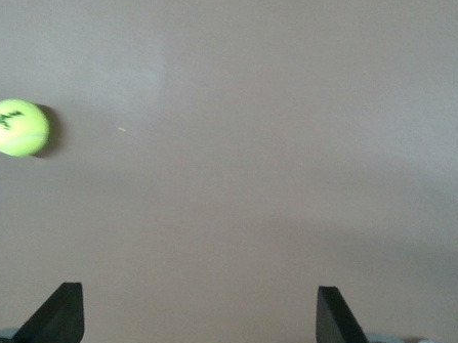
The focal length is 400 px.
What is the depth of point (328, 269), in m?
0.50
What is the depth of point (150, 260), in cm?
51.8
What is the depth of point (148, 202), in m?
0.51
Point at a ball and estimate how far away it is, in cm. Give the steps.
Pixel: (15, 127)
Opposite edges: (15, 99), (15, 156)
Size in pixels = 156 − 99 = 57 px
Actual size ≈ 6.7 cm
Depth = focal length × actual size / size in pixels = 400 × 6.7 / 57 = 47.0 cm
